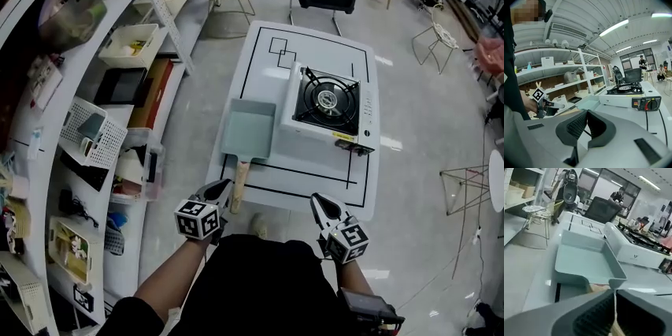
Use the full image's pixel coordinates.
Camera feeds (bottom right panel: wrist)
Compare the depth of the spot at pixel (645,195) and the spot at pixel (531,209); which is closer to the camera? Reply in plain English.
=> Depth-wise, of the spot at pixel (645,195) and the spot at pixel (531,209), the nearer is the spot at pixel (531,209).
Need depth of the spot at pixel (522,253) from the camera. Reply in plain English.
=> The range from the camera to the spot at pixel (522,253) is 1.43 m.
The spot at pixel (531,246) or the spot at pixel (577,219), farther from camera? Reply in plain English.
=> Of the two, the spot at pixel (531,246) and the spot at pixel (577,219), the farther is the spot at pixel (531,246).
